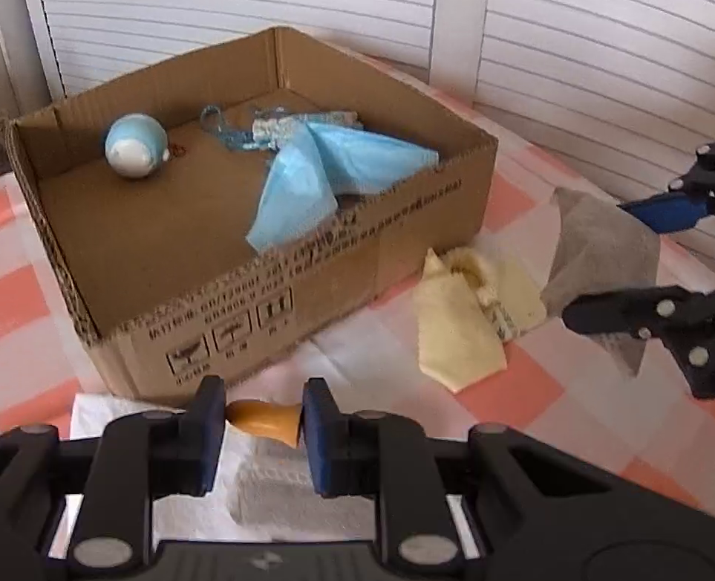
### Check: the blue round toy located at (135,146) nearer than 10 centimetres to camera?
nope

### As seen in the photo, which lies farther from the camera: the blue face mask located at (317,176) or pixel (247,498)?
the blue face mask located at (317,176)

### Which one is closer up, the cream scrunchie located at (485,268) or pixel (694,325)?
pixel (694,325)

